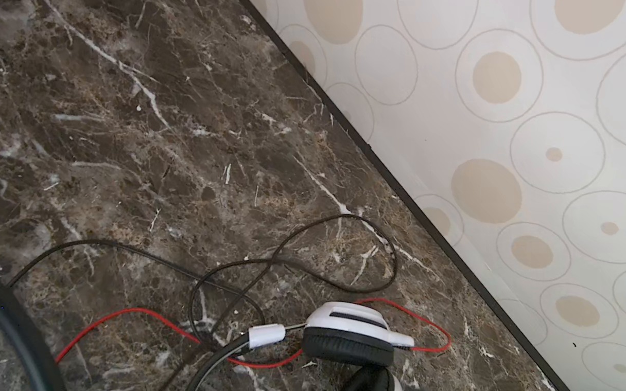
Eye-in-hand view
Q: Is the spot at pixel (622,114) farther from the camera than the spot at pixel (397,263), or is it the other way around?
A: spot at pixel (397,263)
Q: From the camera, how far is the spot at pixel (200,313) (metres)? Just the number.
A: 0.384
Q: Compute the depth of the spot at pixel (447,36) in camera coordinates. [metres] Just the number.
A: 0.407
